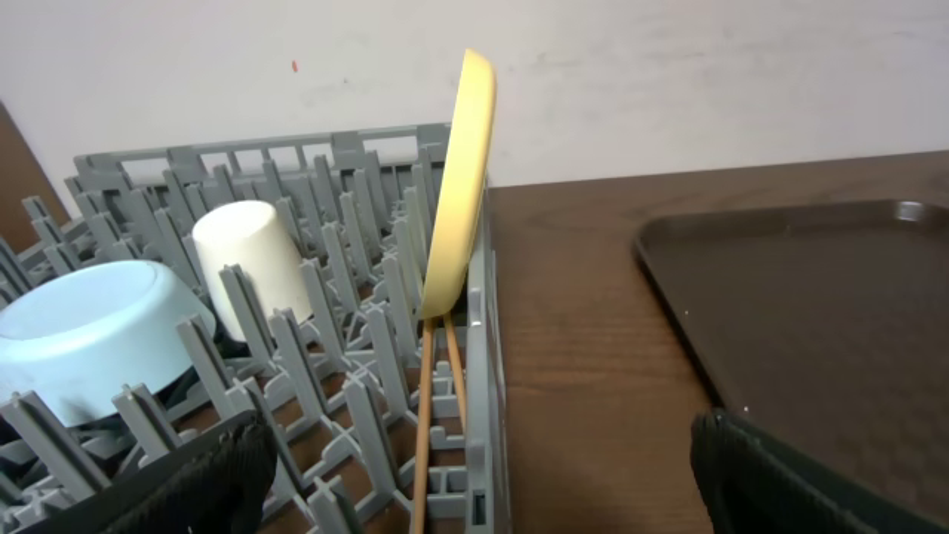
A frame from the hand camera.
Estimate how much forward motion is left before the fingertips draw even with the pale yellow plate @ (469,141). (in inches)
7.2 in
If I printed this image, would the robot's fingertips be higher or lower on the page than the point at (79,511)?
Higher
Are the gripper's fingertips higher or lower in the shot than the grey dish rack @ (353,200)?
Lower
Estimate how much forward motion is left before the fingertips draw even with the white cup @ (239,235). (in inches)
8.9 in
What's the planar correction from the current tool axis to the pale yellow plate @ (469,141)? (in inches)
Left 0.2 in, then up 0.8 in
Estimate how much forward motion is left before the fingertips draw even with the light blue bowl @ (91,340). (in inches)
5.5 in
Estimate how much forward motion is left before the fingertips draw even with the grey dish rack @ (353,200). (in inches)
12.3 in
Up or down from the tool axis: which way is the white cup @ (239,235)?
Down
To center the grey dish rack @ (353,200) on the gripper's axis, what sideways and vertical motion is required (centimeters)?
Left 10.3 cm, then down 5.4 cm
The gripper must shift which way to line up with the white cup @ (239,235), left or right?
Left
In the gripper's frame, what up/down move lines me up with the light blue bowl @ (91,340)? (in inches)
Down 2.9 in
